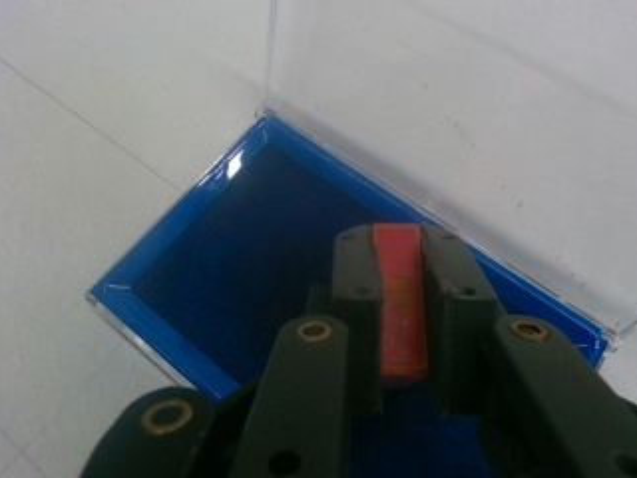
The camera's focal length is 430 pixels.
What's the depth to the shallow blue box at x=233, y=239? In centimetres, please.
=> 14.0
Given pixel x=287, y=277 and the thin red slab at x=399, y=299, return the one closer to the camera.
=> thin red slab at x=399, y=299
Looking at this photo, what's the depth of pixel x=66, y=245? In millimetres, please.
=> 162
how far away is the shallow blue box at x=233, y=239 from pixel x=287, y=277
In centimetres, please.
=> 2.2
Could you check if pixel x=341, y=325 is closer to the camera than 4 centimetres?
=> No
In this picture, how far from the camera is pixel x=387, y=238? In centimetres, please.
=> 10.7
